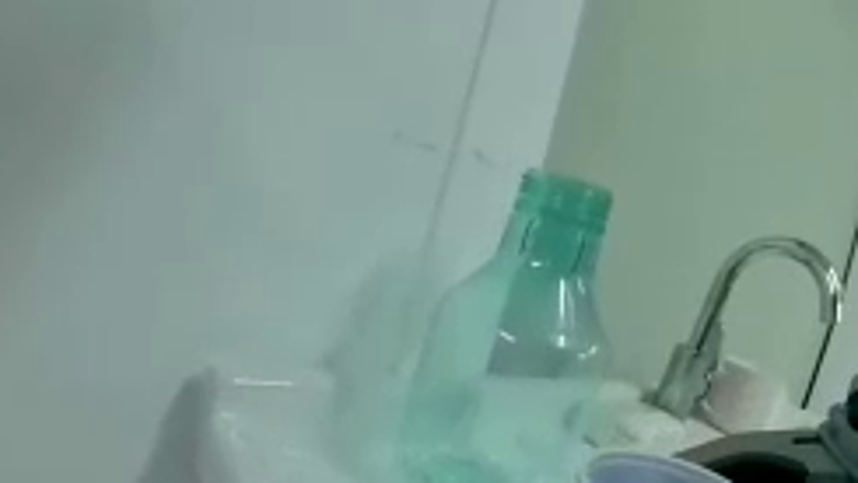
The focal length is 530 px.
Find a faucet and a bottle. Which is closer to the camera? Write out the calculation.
Faucet: pixel (691, 365), depth: about 57.3 cm
Bottle: pixel (513, 365), depth: about 33.5 cm
Compare the depths: 33.5 < 57.3
Answer: bottle
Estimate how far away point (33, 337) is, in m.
0.30
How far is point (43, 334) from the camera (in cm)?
30.7
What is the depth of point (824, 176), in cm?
120.2
